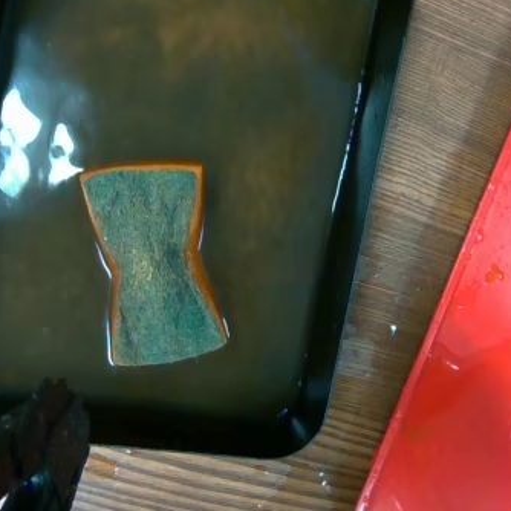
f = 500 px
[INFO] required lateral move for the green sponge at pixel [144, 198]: left
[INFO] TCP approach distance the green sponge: 13.7 centimeters
